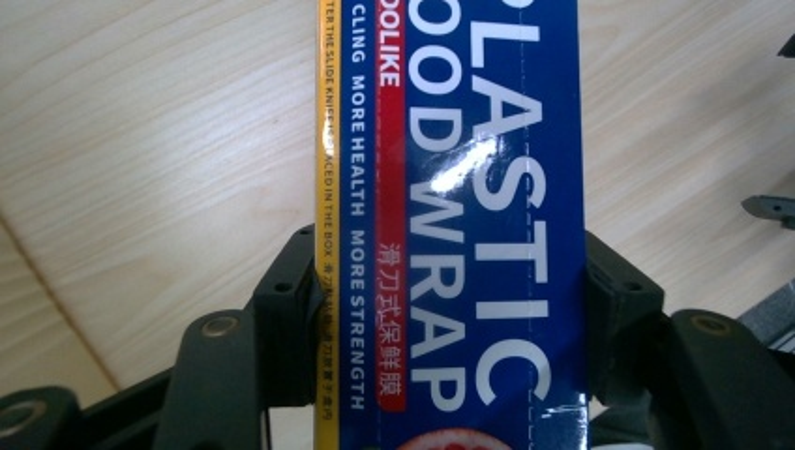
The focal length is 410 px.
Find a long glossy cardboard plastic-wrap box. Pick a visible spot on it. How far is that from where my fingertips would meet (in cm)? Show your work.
Where the fingertips would meet: at (434, 248), depth ≈ 11.2 cm
Long glossy cardboard plastic-wrap box: at (450, 252), depth ≈ 7.9 cm
Ahead = object depth − fingertip depth = 7.9 − 11.2 = -3.3 cm
Right of the fingertips ≈ 0.0 cm
Down from the fingertips ≈ -0.1 cm
Straight-line distance = √(ahead² + right² + down²) = √((-3.3)² + 0.0² + (-0.1)²) = 3.3 cm
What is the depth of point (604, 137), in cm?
27.2
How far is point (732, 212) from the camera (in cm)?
30.3
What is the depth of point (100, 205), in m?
0.216
